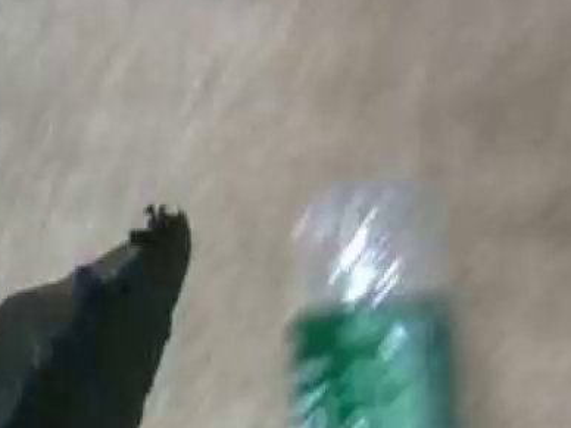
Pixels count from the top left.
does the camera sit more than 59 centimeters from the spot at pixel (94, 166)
no
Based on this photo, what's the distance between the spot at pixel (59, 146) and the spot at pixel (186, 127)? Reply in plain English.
Approximately 5.3 centimeters.
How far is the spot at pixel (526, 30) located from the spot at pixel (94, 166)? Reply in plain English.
19.8 centimeters
